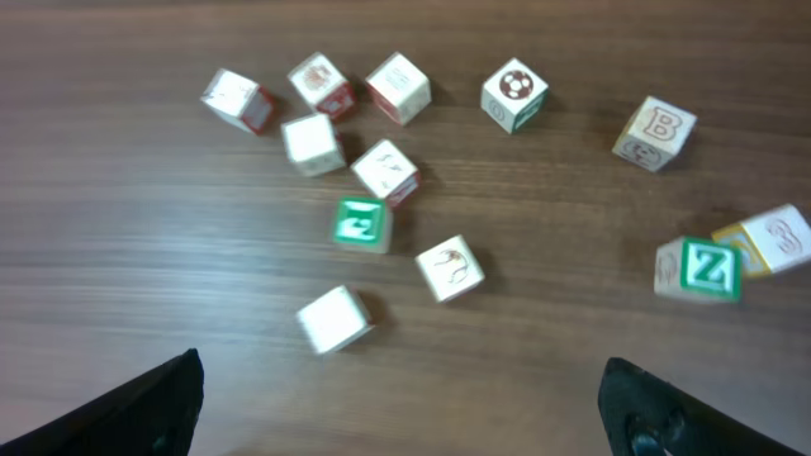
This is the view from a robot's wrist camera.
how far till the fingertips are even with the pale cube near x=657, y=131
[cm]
18.3 cm
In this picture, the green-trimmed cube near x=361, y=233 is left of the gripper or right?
Left
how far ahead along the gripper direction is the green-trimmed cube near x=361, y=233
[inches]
6.4 in
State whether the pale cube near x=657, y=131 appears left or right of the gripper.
Right
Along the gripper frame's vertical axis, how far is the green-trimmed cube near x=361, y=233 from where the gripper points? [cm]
4.0 cm down
